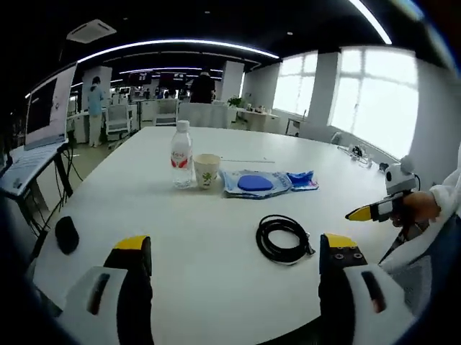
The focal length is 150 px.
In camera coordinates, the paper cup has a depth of 37 centimeters.
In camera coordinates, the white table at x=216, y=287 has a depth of 18 centimeters.
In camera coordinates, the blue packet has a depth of 50 centimeters.
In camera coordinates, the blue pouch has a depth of 45 centimeters.
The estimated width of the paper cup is 6 centimeters.
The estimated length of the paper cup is 10 centimeters.
